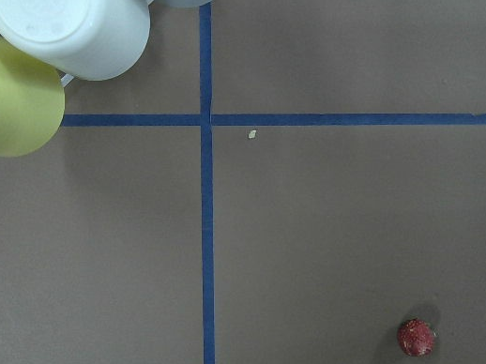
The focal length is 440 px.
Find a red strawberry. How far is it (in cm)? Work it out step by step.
Pixel: (415, 333)
Edge pixels: (416, 319), (416, 356)
Apparent size = 356 − 319 = 37 px
True size ≈ 3.0 cm
Distance from the camera = focal length × true size ÷ apparent size = 440 × 3.0 ÷ 37 = 35.7 cm
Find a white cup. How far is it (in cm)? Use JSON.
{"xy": [72, 9], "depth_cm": 20.5}
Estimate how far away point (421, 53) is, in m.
0.374
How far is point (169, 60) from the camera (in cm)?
36.0
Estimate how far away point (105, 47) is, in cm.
23.3
